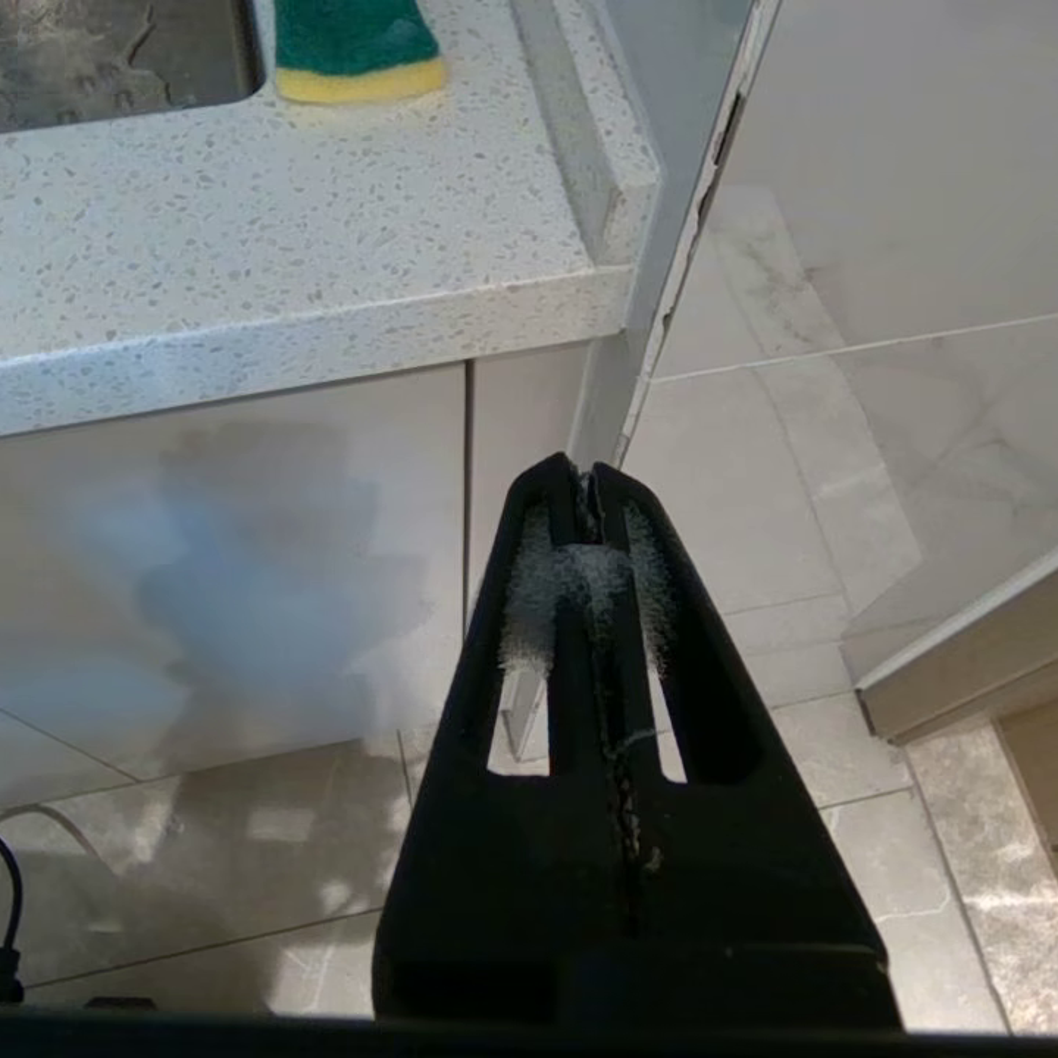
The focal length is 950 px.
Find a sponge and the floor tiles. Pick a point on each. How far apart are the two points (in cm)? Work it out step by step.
Sponge: pixel (351, 41), depth: about 32.4 cm
Floor tiles: pixel (810, 559), depth: about 60.3 cm
Gap in the image plane: about 31.1 cm
Depth gap = 60.3 - 32.4 = 27.9 cm
Total distance = sqrt(gap in the image plane^2 + depth gap^2) = sqrt(31.1^2 + 27.9^2) = 41.8 cm
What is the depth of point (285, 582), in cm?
54.8
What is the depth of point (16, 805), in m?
0.97
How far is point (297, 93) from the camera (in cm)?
33.3
